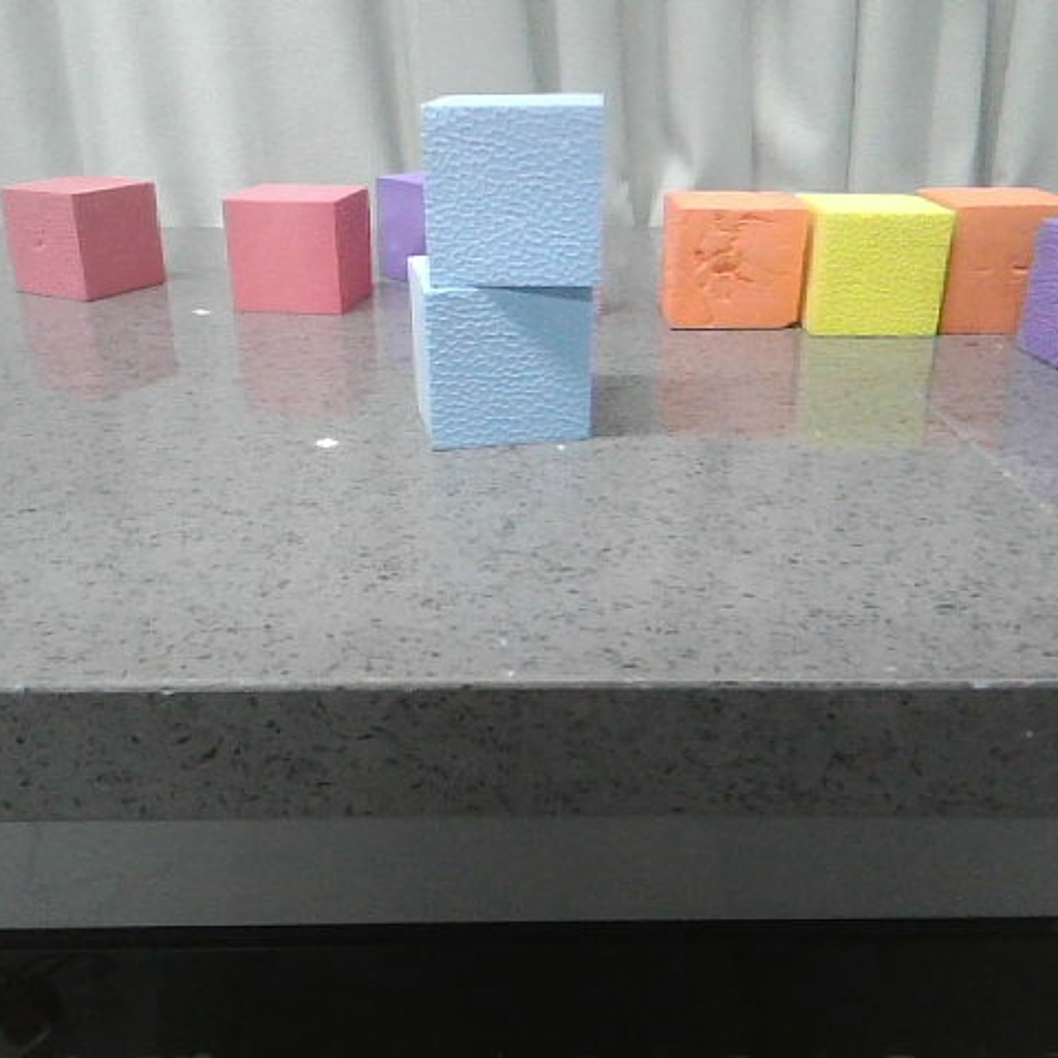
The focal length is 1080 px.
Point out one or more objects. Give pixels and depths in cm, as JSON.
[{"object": "yellow foam cube", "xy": [876, 261], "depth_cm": 51.7}]
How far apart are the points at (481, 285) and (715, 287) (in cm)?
20.1
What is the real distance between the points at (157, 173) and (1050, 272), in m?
0.645
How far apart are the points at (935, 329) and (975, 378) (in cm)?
3.5
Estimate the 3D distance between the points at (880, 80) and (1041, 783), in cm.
67.5
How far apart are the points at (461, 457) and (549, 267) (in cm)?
7.5
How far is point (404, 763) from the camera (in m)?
0.264
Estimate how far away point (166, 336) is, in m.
0.659
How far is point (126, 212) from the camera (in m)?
0.622
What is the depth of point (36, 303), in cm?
63.2
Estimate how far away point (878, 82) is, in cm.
79.7
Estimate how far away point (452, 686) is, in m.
0.256
